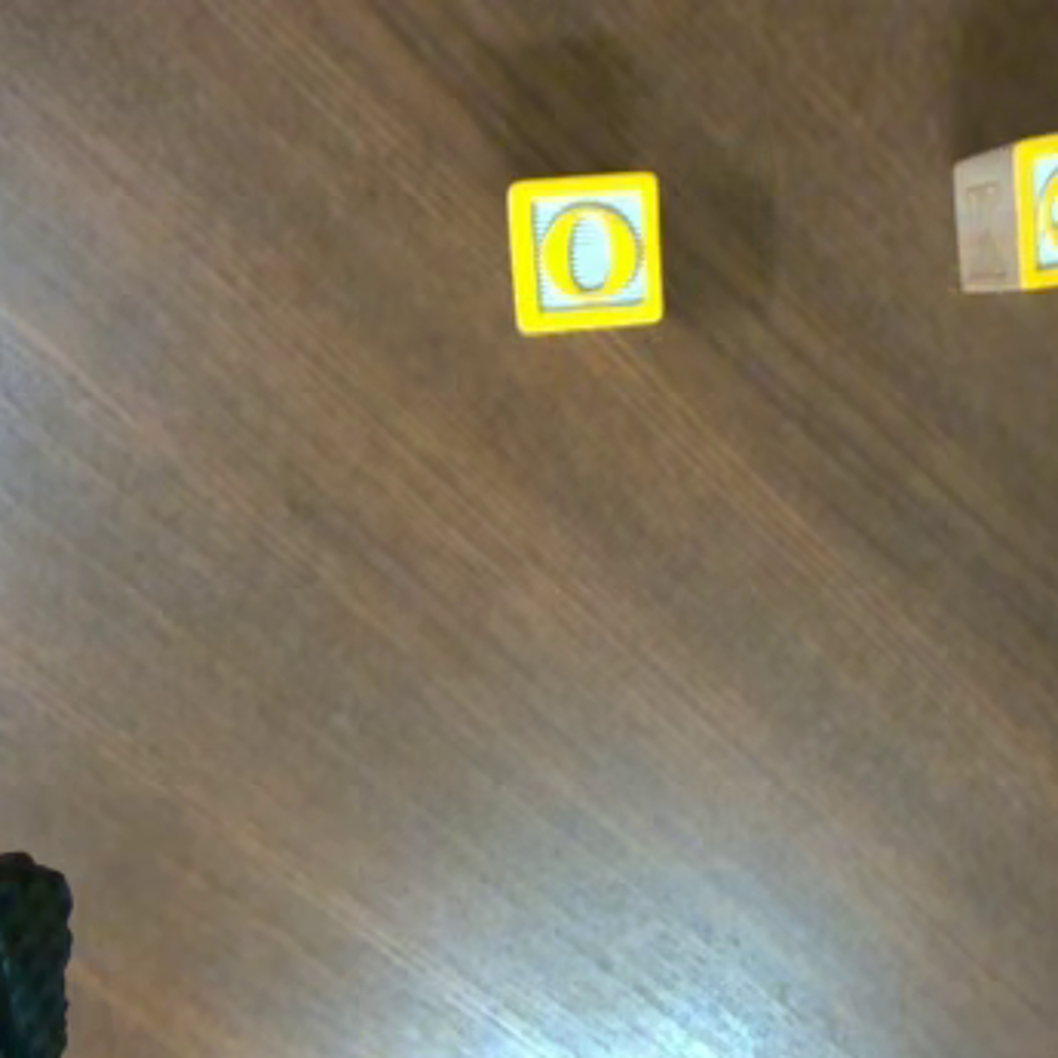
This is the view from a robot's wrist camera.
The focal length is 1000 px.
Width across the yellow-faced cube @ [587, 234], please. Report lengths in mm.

31 millimeters

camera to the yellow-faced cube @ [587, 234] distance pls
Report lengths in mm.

205 millimeters

